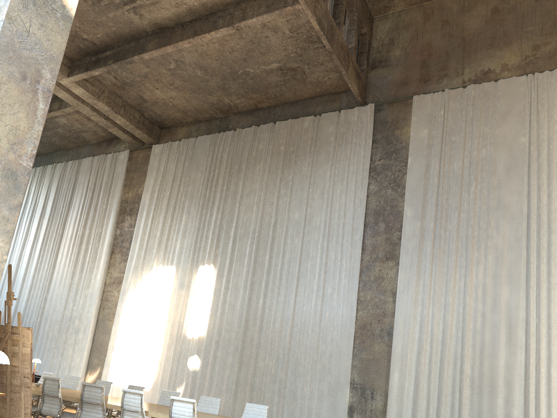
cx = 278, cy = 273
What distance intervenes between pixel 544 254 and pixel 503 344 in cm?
193

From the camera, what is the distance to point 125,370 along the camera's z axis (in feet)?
45.4

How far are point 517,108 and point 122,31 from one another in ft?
31.2

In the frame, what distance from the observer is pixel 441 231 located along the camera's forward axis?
412 inches

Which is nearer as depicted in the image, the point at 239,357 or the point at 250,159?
the point at 239,357

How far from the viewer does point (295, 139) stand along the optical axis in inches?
518

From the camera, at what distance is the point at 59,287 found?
16317 mm

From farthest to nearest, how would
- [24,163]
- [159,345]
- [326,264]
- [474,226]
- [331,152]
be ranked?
[159,345]
[331,152]
[326,264]
[474,226]
[24,163]

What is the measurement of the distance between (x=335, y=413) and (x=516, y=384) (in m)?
3.69

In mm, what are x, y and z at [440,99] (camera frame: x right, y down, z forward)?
(3834, -4128, 11324)

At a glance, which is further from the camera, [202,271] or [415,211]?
[202,271]

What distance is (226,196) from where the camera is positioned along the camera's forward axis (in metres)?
13.8

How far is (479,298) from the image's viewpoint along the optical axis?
9.70 metres

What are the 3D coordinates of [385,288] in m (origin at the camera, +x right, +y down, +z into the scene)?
(2.43, 0.34, 10.89)

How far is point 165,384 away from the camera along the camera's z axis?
1303 centimetres

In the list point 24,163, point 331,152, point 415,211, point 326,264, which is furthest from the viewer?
point 331,152

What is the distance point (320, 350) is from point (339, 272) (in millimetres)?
1899

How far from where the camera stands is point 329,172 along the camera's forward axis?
12.3 meters

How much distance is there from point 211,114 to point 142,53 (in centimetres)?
345

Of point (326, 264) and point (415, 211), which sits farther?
point (326, 264)

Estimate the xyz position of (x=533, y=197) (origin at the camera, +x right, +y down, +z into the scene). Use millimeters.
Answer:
(5177, -1547, 9689)

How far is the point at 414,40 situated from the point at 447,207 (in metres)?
4.92

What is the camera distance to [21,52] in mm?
4403
